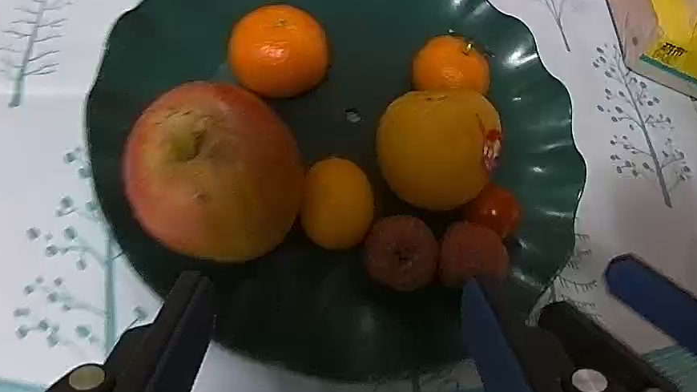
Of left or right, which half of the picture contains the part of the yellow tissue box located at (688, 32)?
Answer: Right.
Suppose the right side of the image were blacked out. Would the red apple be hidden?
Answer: No.
